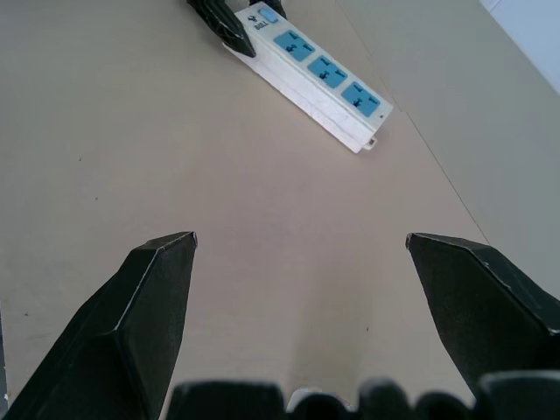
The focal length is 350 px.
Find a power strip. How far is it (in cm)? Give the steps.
Position in the image: (290, 61)
Edges: (240, 20), (376, 131)
Span in the image = sqrt((376 - 240)^2 + (131 - 20)^2) = 176 px
Actual span: about 16.4 cm
Depth = focal length * actual span / span in the image = 350 * 16.4 / 176 = 32.6 cm
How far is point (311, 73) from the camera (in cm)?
32.3
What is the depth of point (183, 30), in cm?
34.0
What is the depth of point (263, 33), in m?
0.324
